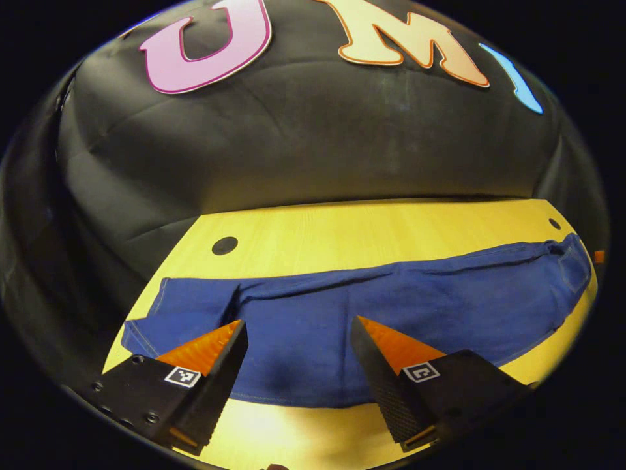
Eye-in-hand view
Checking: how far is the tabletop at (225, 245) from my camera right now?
around 36.2 cm
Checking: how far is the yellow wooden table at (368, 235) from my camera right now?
around 34.4 cm
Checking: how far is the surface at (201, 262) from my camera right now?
around 33.3 cm
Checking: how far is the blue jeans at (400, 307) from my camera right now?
around 21.9 cm
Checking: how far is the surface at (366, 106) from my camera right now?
around 27.7 cm
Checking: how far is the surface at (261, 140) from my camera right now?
around 32.9 cm
